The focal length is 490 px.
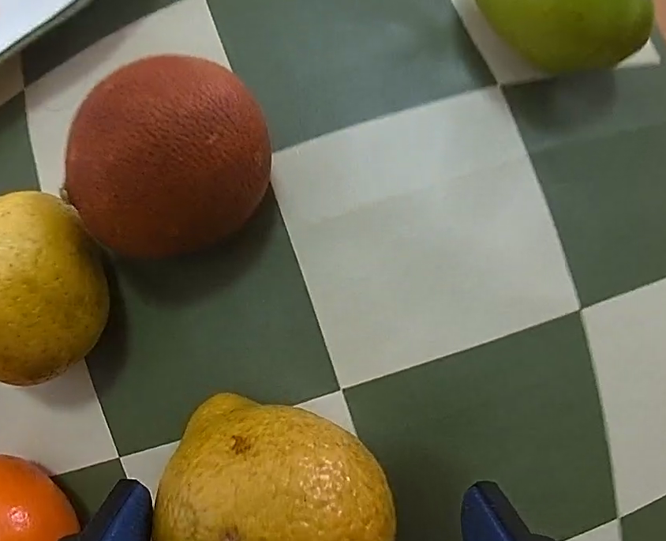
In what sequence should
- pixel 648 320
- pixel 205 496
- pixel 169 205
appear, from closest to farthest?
1. pixel 205 496
2. pixel 169 205
3. pixel 648 320

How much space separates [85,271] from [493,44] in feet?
0.470

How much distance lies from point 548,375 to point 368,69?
0.109m

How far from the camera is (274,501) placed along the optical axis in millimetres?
83

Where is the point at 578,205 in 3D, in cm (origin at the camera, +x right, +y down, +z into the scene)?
(7.7, -2.3, 13.9)

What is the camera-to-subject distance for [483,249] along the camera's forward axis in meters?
0.140

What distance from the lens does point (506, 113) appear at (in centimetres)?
14.2

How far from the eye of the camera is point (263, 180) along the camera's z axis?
0.404ft

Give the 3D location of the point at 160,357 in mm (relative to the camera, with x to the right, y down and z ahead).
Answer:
(-54, 26, 144)

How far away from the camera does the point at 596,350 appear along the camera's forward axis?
0.135 m

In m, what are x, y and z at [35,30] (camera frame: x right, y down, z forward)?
(-0.097, -0.087, 0.129)

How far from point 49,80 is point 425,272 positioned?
0.509 feet

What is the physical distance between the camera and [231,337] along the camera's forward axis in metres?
0.143

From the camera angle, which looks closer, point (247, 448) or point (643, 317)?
point (247, 448)

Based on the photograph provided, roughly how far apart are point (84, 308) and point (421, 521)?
117 millimetres

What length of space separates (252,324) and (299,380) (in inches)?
0.85

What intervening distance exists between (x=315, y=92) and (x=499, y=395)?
0.108 m

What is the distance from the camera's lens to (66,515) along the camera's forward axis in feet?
0.410

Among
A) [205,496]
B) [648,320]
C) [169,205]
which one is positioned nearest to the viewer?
[205,496]

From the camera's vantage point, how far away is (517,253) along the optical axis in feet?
0.456

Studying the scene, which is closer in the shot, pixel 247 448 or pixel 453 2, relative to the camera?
pixel 247 448

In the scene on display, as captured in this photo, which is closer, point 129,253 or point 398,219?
point 129,253

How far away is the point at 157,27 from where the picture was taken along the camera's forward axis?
0.153m
